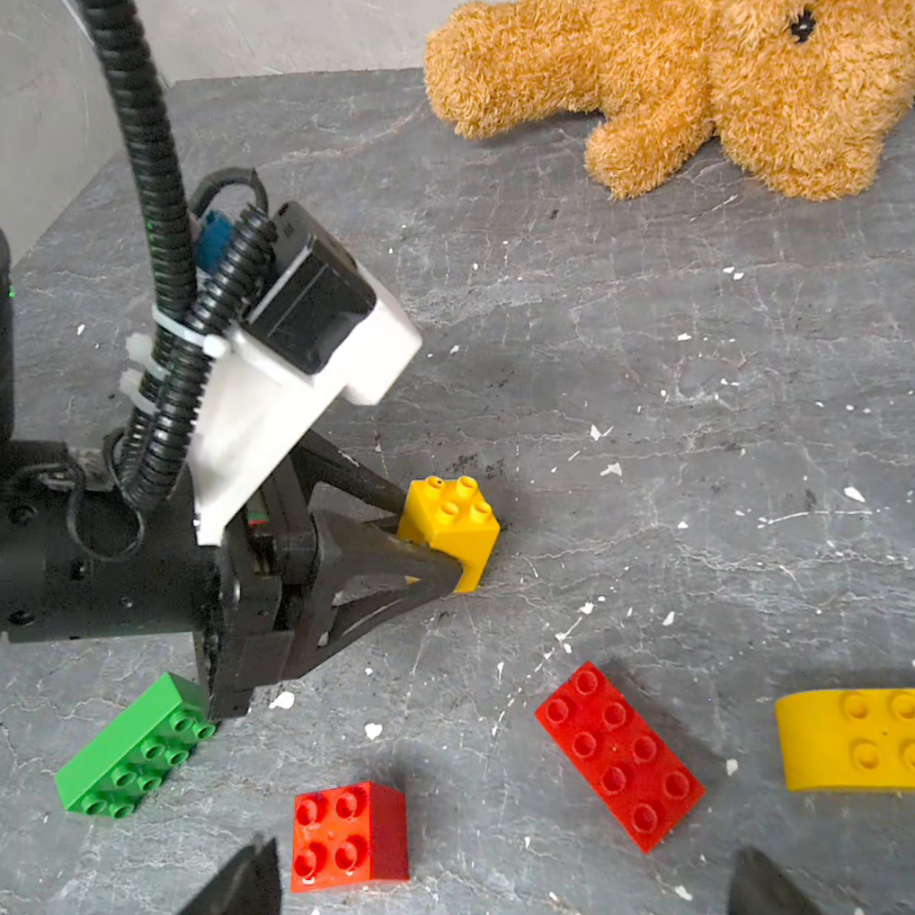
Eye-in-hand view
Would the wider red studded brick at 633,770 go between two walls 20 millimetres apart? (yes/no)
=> No.
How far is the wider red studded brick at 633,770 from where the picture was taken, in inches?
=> Around 9.1 inches.
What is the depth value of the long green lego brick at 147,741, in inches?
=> Around 10.7 inches.
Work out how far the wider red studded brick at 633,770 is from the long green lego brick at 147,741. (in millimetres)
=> Around 214 millimetres.
